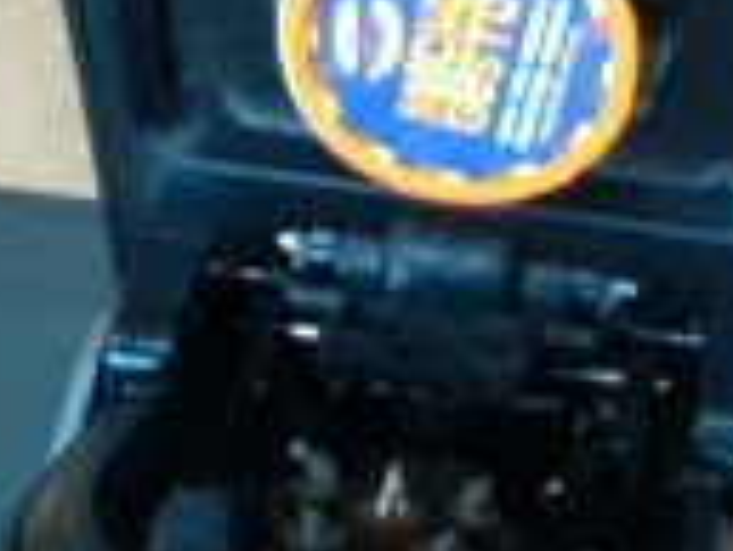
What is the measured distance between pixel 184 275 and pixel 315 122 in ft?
0.159

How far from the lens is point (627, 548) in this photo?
0.861 ft

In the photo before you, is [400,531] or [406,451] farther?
[406,451]

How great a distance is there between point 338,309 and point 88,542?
0.068 metres

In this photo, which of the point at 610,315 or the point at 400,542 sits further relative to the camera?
the point at 610,315

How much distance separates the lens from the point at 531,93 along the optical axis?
244mm

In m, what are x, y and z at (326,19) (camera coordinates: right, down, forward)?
(-0.005, -0.035, 0.243)

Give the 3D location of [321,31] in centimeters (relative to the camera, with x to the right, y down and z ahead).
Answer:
(-0.6, -3.4, 24.4)

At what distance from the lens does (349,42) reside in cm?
24.4

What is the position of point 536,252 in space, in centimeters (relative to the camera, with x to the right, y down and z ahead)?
(2.7, -0.4, 28.0)

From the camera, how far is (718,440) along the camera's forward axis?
26.8 centimetres

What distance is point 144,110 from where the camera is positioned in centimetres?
27.6

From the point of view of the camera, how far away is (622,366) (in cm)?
28.9

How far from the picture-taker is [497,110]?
0.809ft

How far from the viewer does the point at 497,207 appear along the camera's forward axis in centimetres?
27.3

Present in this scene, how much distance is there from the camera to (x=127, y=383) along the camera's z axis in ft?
0.921

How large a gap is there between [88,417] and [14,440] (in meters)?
0.341

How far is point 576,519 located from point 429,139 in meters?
0.067

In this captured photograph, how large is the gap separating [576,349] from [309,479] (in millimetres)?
54

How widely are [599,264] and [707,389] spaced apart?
0.026m

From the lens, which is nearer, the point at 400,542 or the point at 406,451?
the point at 400,542
